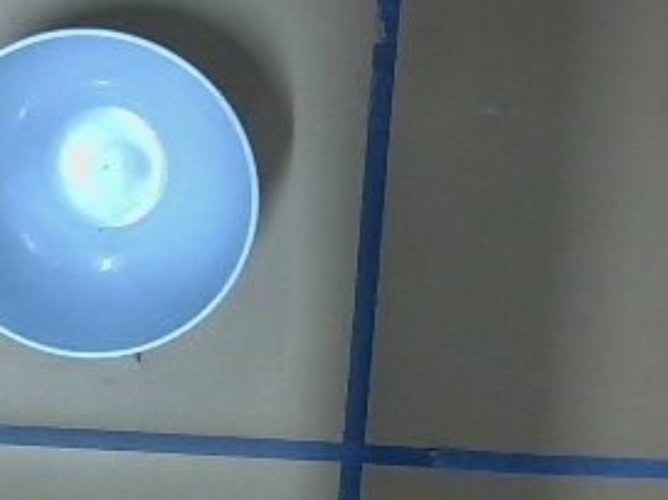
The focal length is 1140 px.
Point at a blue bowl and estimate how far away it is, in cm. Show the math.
Pixel: (85, 166)
Endpoints: (88, 30), (88, 355)
Apparent size = 355 - 30 = 325 px
Actual size: about 13.3 cm
Distance from the camera = focal length * actual size / apparent size = 1140 * 13.3 / 325 = 46.7 cm
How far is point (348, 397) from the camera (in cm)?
52.0
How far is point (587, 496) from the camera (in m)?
0.530
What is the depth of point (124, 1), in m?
0.483
